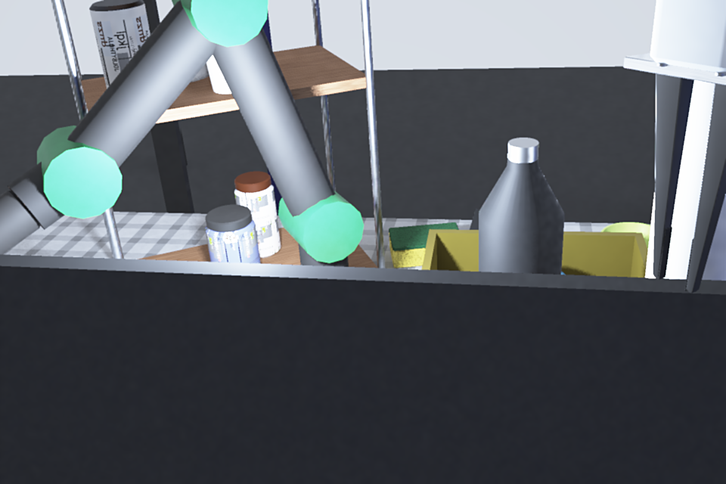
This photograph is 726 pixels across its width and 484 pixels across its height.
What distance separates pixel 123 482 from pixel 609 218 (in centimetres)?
285.7

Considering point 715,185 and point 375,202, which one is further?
point 375,202

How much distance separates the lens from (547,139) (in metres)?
4.175

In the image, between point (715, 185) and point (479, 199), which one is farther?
point (479, 199)

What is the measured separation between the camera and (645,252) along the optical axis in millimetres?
1041

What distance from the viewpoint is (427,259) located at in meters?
1.062

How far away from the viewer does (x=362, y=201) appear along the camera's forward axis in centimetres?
360.7

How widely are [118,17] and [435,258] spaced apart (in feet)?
1.760

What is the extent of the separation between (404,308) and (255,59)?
38.4 centimetres

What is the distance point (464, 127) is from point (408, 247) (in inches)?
132.26

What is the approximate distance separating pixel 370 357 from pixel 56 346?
0.285 meters

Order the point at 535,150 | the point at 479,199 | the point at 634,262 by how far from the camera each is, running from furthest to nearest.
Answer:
the point at 479,199 → the point at 634,262 → the point at 535,150

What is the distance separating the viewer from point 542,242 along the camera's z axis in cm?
77.8

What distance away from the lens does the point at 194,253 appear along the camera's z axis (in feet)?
4.126

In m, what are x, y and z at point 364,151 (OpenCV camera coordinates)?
(0.010, -0.489, 4.192)

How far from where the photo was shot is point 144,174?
4105 millimetres

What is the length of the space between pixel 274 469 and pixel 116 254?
0.423 m

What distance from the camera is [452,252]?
1.144 metres

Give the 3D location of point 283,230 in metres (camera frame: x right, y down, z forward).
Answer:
(-0.134, -0.020, 1.314)

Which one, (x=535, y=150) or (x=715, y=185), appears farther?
(x=535, y=150)

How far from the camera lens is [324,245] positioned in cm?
96.5

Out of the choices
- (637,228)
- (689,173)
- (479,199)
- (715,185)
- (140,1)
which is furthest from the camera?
(479,199)

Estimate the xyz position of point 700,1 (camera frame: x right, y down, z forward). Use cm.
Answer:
(16.0, -11.4, 36.6)
